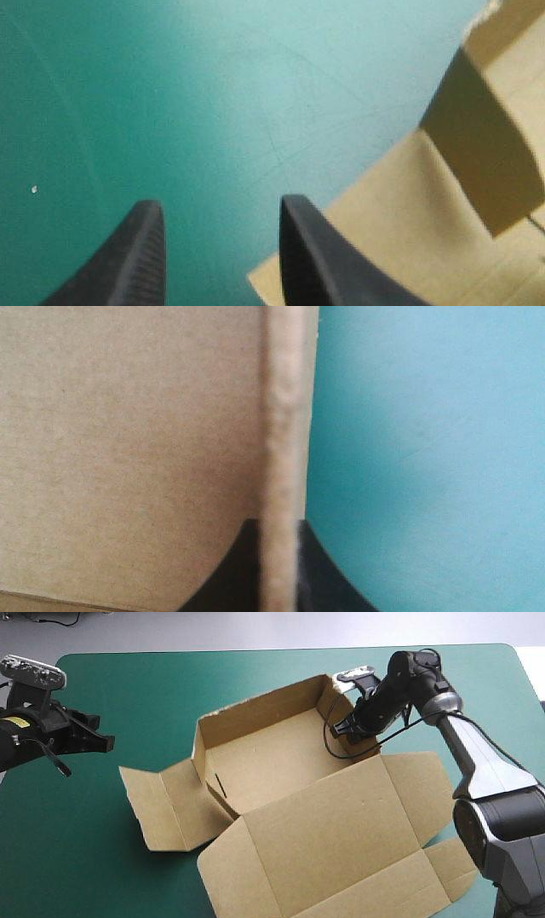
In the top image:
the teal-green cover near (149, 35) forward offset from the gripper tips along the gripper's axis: 39.0 centimeters.
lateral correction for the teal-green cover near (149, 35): Left.
